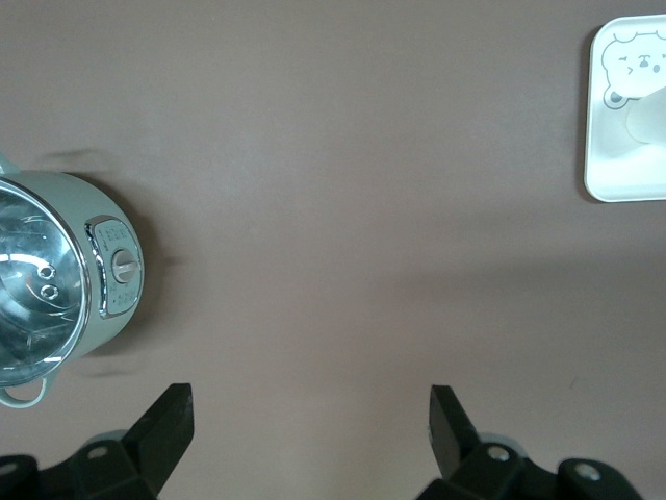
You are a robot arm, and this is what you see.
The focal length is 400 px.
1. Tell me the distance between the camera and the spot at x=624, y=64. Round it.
roughly 50 cm
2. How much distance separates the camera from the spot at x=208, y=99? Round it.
roughly 53 cm
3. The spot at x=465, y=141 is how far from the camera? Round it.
roughly 52 cm
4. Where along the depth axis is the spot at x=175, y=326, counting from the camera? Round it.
roughly 58 cm
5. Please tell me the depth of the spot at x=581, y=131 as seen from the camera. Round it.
roughly 52 cm
